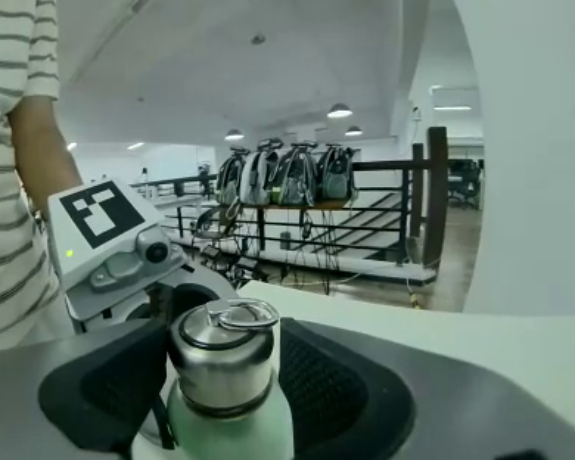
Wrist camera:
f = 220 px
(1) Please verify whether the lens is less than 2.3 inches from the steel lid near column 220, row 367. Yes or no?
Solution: no
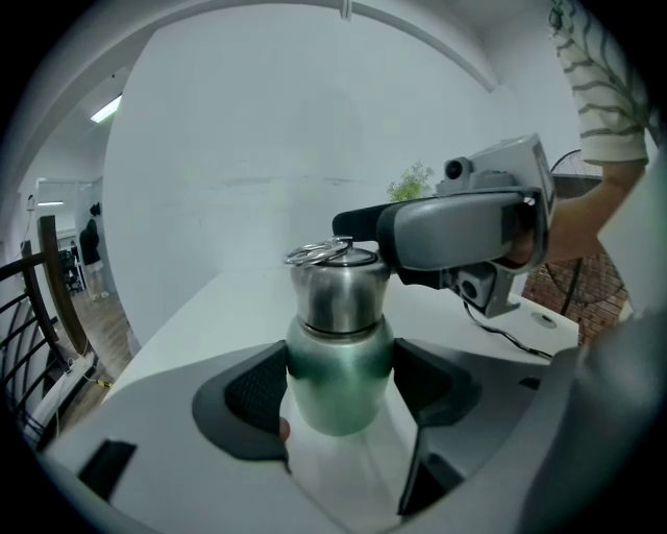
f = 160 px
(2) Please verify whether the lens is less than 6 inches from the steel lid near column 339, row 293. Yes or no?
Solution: yes
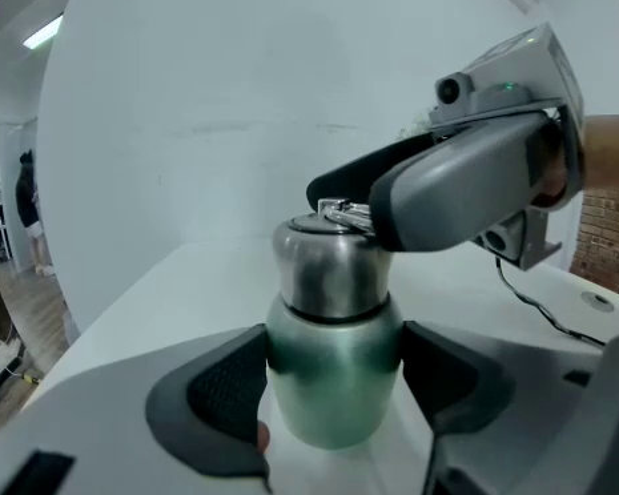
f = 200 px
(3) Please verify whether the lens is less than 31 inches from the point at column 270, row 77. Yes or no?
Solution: yes
